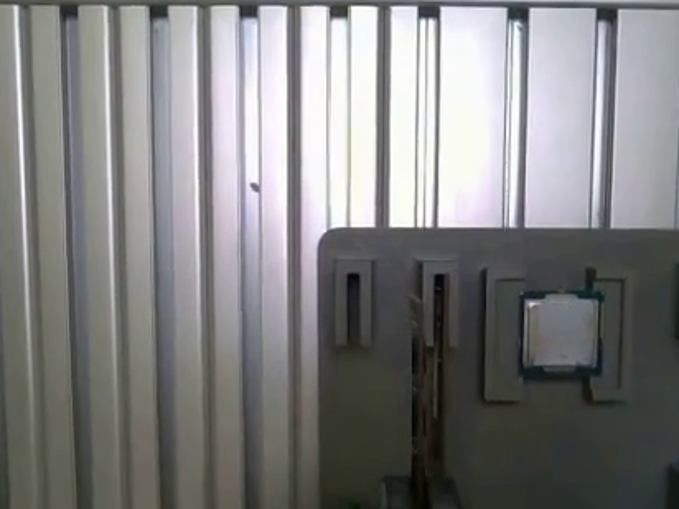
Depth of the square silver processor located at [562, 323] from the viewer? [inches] Close to 10.9 inches.
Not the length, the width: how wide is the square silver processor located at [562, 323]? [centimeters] Probably around 3.3 centimeters.
